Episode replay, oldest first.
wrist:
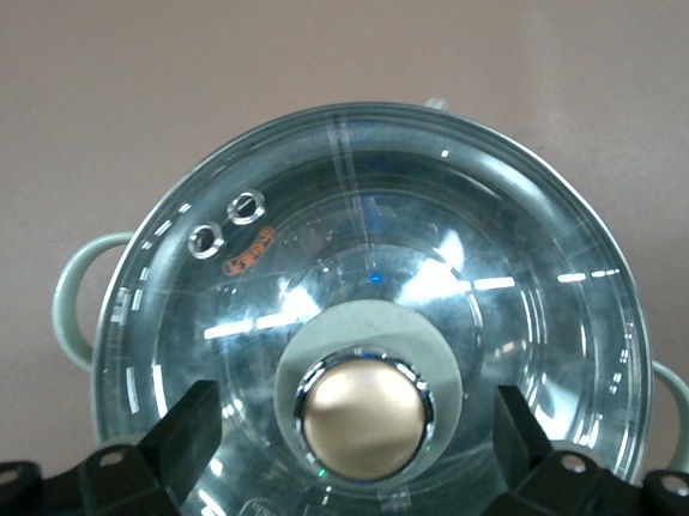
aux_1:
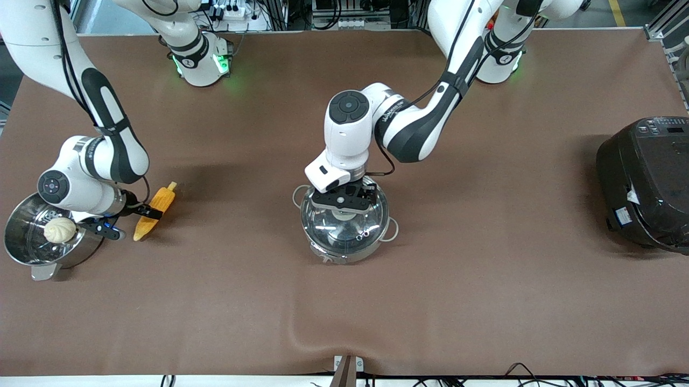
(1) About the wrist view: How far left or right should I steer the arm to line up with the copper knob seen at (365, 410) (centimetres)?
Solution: right by 0.4
